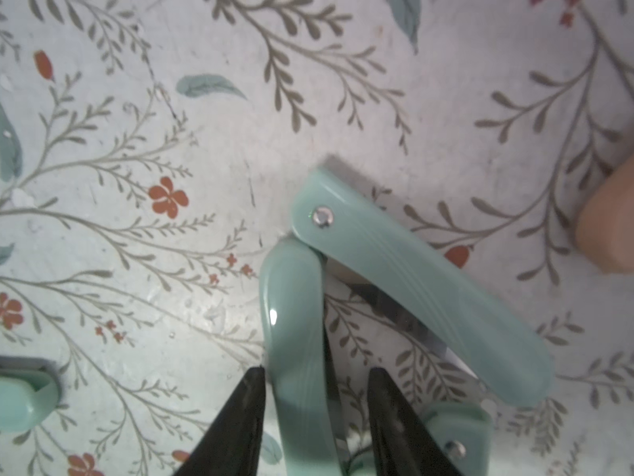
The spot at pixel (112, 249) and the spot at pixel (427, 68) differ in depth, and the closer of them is the spot at pixel (427, 68).
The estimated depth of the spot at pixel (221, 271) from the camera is 0.10 meters.
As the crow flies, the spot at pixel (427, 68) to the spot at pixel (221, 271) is 0.09 meters.
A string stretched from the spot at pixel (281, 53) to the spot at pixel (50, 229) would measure 0.11 meters.
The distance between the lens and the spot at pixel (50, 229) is 0.10 meters.
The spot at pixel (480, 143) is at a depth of 0.08 meters.
